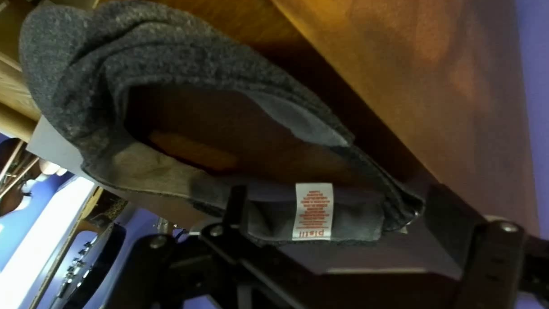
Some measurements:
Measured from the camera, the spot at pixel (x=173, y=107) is 19 cm away.
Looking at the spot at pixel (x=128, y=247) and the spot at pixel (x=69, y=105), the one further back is the spot at pixel (x=128, y=247).
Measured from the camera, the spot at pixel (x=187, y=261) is 11 cm away.
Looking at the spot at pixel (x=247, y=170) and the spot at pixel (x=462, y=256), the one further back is the spot at pixel (x=247, y=170).
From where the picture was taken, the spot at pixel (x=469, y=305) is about 7 cm away.
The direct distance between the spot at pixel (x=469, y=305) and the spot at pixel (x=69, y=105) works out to 15 cm.
